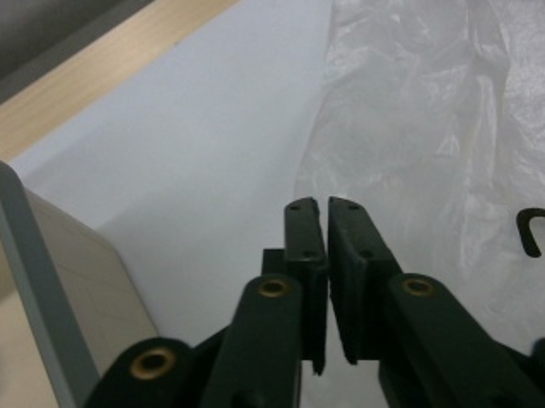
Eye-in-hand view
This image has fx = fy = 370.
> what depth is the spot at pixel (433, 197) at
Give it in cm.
About 18.1 centimetres.
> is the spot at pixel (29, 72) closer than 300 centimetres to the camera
Yes.
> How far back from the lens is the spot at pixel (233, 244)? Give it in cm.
About 20.4 centimetres.
